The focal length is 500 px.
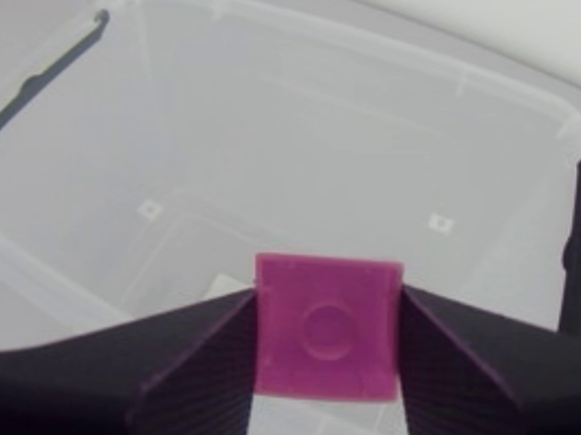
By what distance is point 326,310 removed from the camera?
100mm

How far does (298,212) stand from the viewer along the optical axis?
389 millimetres

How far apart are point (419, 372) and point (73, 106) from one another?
319 millimetres

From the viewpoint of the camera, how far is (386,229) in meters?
0.372

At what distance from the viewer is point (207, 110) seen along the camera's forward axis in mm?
379

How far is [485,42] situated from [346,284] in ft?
1.753

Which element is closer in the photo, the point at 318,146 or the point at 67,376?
the point at 67,376

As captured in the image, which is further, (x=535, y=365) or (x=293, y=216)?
(x=293, y=216)

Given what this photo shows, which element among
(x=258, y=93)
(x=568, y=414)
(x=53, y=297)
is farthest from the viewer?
(x=258, y=93)

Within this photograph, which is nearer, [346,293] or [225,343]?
[225,343]

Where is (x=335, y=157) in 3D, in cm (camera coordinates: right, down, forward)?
(3.4, -4.6, 37.6)

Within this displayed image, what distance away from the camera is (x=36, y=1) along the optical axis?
59.3 centimetres

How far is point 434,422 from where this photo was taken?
0.243 feet

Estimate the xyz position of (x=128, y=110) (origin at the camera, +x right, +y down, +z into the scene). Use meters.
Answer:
(-0.123, -0.078, 0.359)

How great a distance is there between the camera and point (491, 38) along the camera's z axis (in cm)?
52.6

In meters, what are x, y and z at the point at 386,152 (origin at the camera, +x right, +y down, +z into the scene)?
(0.070, -0.047, 0.360)

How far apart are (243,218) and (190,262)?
5.5cm

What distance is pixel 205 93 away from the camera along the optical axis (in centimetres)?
36.7

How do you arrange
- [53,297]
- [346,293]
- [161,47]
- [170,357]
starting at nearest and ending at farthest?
[170,357]
[346,293]
[53,297]
[161,47]

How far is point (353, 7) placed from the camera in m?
0.570

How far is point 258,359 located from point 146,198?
0.321 m

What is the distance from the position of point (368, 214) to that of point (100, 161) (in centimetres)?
21.1
